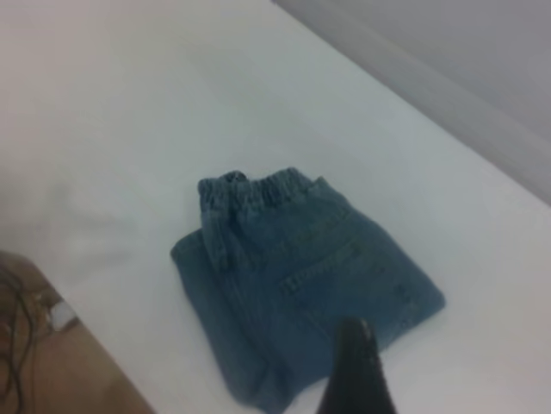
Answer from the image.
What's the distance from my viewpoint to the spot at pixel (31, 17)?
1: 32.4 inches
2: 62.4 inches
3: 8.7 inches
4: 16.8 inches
1

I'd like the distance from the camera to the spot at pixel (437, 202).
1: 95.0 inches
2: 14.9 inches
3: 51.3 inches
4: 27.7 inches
4

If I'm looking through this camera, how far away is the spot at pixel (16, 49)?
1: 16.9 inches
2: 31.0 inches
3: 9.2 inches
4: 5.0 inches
2

